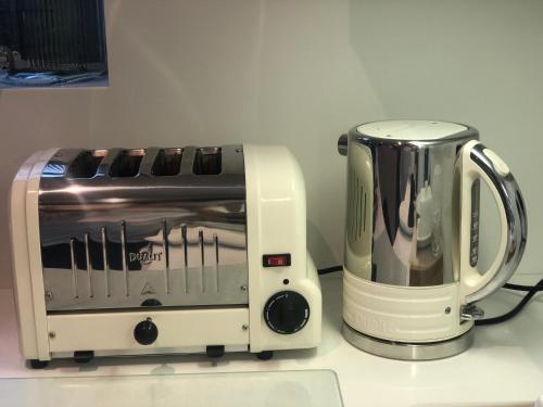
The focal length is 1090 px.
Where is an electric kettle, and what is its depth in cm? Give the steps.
Pixel: (422, 236)
Opposite edges: (412, 359), (431, 123)
Size in pixels = √((431 − 412)² + (359 − 123)²) = 237 px
Real size ≈ 25.9 cm
Distance from the camera = focal length × real size ÷ size in pixels = 1090 × 25.9 ÷ 237 = 119.1 cm
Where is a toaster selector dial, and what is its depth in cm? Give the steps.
Pixel: (287, 312)
Opposite edges: (264, 318), (308, 306)
Size in pixels = √((308 − 264)² + (318 − 306)²) = 46 px
Real size ≈ 5.0 cm
Distance from the camera = focal length × real size ÷ size in pixels = 1090 × 5.0 ÷ 46 = 118.5 cm
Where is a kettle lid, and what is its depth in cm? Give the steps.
Pixel: (413, 130)
Opposite edges: (356, 129), (471, 135)
Size in pixels = √((471 − 356)² + (135 − 129)²) = 115 px
Real size ≈ 12.8 cm
Distance from the camera = focal length × real size ÷ size in pixels = 1090 × 12.8 ÷ 115 = 121.3 cm
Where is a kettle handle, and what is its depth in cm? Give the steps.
Pixel: (468, 218)
Opposite edges: (488, 149), (488, 294)
Size in pixels = 294 − 149 = 145 px
Real size ≈ 15.4 cm
Distance from the camera = focal length × real size ÷ size in pixels = 1090 × 15.4 ÷ 145 = 115.8 cm
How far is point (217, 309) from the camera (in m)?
1.18
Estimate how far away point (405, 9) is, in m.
1.37
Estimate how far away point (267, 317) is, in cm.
118.4
